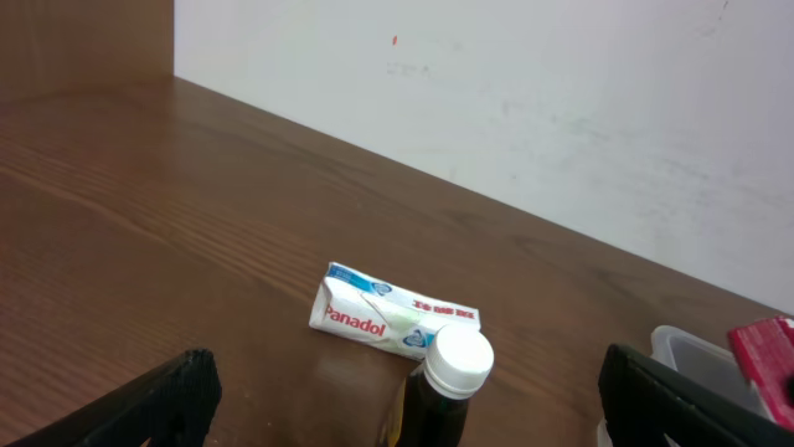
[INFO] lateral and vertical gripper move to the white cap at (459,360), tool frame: 2.8cm right; 6.3cm down
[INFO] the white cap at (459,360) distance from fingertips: 9.6cm
